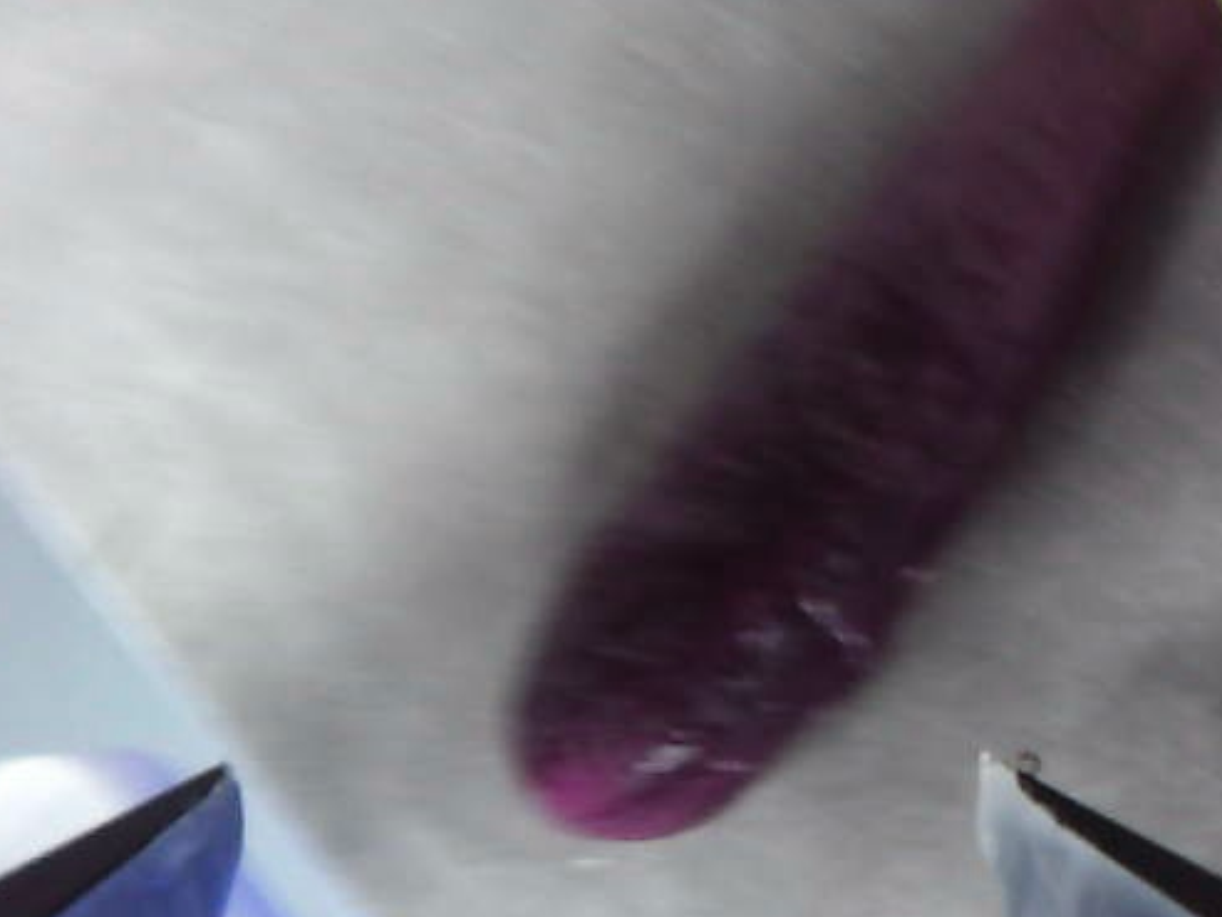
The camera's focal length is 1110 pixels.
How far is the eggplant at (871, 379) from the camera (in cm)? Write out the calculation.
Actual span ≈ 3.6 cm
Endpoints: (783, 309), (987, 471)
Apparent span = sqrt((987 - 783)^2 + (471 - 309)^2) = 260 px
Depth = focal length * actual span / apparent span = 1110 * 3.6 / 260 = 15.4 cm
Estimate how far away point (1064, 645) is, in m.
0.164
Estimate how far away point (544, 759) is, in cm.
16.0
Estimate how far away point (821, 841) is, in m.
0.175
